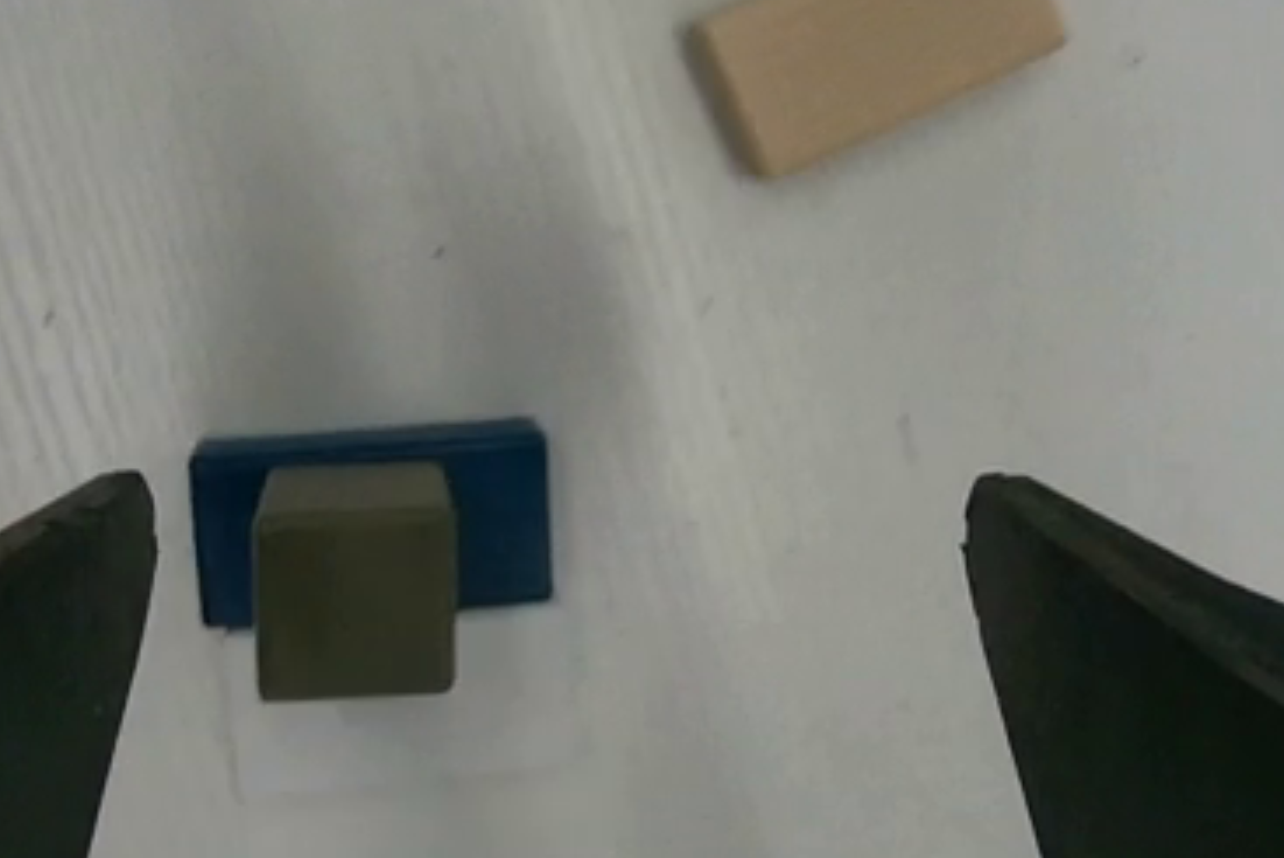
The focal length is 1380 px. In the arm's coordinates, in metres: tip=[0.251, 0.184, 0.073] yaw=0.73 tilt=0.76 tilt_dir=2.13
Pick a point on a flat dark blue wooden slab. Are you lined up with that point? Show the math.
Flat dark blue wooden slab: at (491, 492)
Going straight down, the gripper lands at: (498, 347)
Offset right in the image: about -0.004 m
Offset up in the image: about -0.022 m
Image right, in the arm's axes = (cos(yaw), sin(yaw)) = (cos(0.73), sin(0.73)) = (0.745, 0.667)
Image up, in the arm's axes = (-sin(yaw), cos(yaw)) = (-0.667, 0.745)
Move = offset right * image right + offset up * image up = -0.004 * (0.745, 0.667) + (-0.022) * (-0.667, 0.745) = (0.012, -0.019) m
Goal = tip + move = (0.251, 0.184) + (0.012, -0.019) = (0.263, 0.165) m
Distance to move = sqrt(0.012^2 + (-0.019)^2) = 0.022 m
Lined up (within 0.02 m)? 0.022 >= 0.02, so no
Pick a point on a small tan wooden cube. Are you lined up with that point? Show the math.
Small tan wooden cube: at (358, 583)
Going straight down, the gripper lands at: (498, 347)
Offset right in the image: about -0.025 m
Offset up in the image: about -0.026 m
Image right, in the arm's axes = (cos(yaw), sin(yaw)) = (cos(0.73), sin(0.73)) = (0.745, 0.667)
Image up, in the arm's axes = (-sin(yaw), cos(yaw)) = (-0.667, 0.745)
Move = offset right * image right + offset up * image up = -0.025 * (0.745, 0.667) + (-0.026) * (-0.667, 0.745) = (-0.001, -0.036) m
Goal = tip + move = (0.251, 0.184) + (-0.001, -0.036) = (0.250, 0.148) m
Distance to move = sqrt((-0.001)^2 + (-0.036)^2) = 0.036 m
Lined up (within 0.02 m)? 0.036 >= 0.02, so no
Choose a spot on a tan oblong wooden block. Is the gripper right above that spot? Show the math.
Tan oblong wooden block: at (879, 29)
Going straight down, the gripper lands at: (498, 347)
Offset right in the image: about 0.062 m
Offset up in the image: about 0.053 m
Image right, in the arm's axes = (cos(yaw), sin(yaw)) = (cos(0.73), sin(0.73)) = (0.745, 0.667)
Image up, in the arm's axes = (-sin(yaw), cos(yaw)) = (-0.667, 0.745)
Move = offset right * image right + offset up * image up = 0.062 * (0.745, 0.667) + 0.053 * (-0.667, 0.745) = (0.011, 0.081) m
Goal = tip + move = (0.251, 0.184) + (0.011, 0.081) = (0.262, 0.265) m
Distance to move = sqrt(0.011^2 + 0.081^2) = 0.082 m
Lined up (within 0.02 m)? 0.082 >= 0.02, so no
